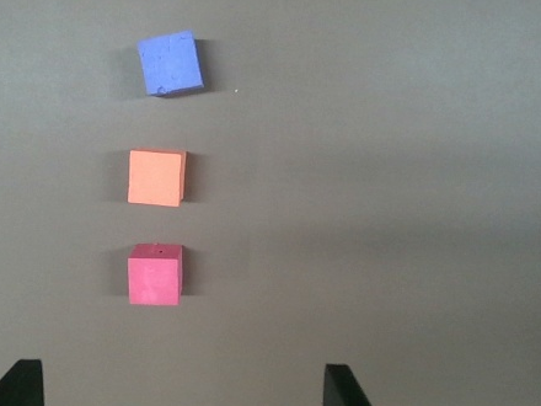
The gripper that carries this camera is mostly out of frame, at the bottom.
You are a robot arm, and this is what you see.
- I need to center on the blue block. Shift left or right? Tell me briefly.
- My answer: left.
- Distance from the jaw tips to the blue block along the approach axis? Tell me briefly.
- 37.4 centimetres more.
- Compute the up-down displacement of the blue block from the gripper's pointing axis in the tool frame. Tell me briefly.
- 19.1 centimetres up in the tool frame.
